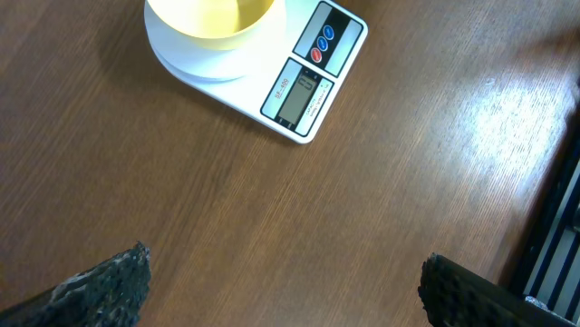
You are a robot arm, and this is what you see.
Measured sideways from the fingers, the position of the display is 13 millimetres to the right.
Going by the hand-eye camera, the hand must shift toward the scale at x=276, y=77 up.
The yellow scoop is positioned to the gripper's left.
Ignoring sideways offset, the display is ahead of the fingertips along the gripper's axis by 240 millimetres.
With the gripper as reference, the scale sits to the left.
Only counting the approach direction, the scale is forward of the fingertip plane by 242 millimetres.
